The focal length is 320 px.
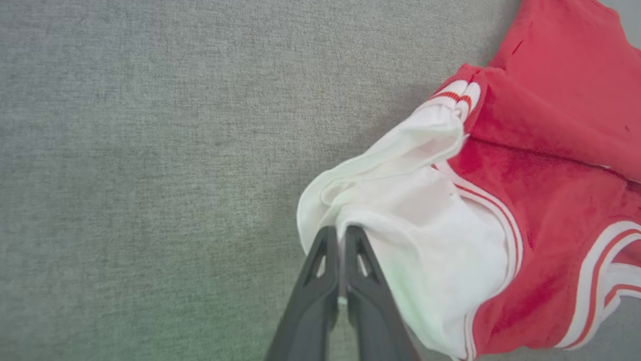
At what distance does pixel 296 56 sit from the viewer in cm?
18.7

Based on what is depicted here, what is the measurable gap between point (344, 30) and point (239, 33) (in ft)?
0.212

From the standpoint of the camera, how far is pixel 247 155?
0.531ft

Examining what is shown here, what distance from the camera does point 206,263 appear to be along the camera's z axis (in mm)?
144

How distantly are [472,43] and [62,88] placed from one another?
0.247m

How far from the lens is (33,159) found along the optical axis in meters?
0.144

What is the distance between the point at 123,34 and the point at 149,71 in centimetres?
2.8

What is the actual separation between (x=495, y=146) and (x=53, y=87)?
241mm

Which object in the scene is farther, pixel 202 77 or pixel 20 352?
pixel 202 77

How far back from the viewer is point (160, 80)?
168mm

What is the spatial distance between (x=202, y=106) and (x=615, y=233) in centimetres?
26.6

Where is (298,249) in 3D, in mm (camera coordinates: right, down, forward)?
(-11, 33, 153)

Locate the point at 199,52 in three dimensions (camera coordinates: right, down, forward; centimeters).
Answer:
(-6.6, -7.0, 17.7)

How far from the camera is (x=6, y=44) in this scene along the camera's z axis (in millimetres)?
157

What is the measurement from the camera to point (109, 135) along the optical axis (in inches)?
6.03

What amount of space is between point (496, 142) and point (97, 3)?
0.793 feet

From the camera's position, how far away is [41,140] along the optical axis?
147 mm

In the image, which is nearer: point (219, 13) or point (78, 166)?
point (78, 166)

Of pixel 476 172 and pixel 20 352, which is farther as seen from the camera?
pixel 476 172

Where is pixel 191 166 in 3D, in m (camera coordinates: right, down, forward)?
(-0.061, -0.007, 0.155)

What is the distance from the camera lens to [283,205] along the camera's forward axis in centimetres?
15.8
